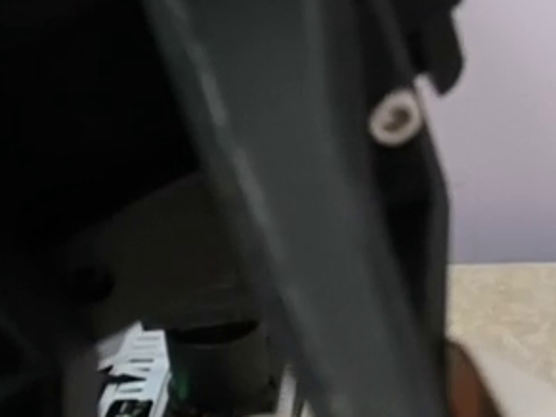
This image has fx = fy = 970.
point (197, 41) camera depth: 8 centimetres.
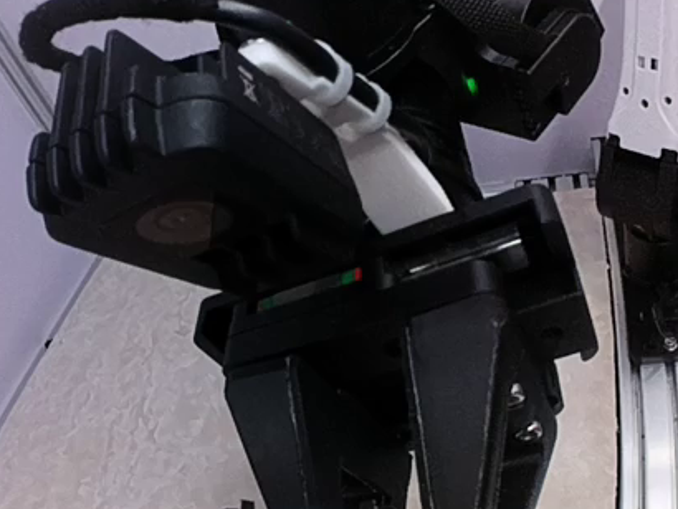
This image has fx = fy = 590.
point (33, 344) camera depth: 76 centimetres.
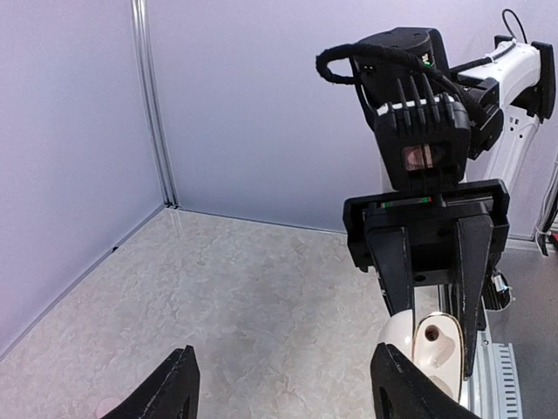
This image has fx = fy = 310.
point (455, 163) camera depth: 11 centimetres.
